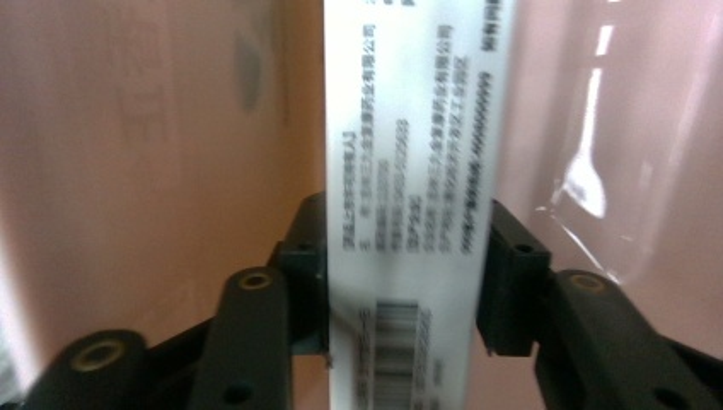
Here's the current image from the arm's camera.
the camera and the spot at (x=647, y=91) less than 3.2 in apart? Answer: No
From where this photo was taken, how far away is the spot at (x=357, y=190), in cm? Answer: 7.0 cm
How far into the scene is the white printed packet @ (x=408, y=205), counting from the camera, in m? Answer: 0.071 m
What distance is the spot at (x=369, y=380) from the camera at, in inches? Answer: 3.3 in
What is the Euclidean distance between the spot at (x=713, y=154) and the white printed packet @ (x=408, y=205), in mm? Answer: 140 mm
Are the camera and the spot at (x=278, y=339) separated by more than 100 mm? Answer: No
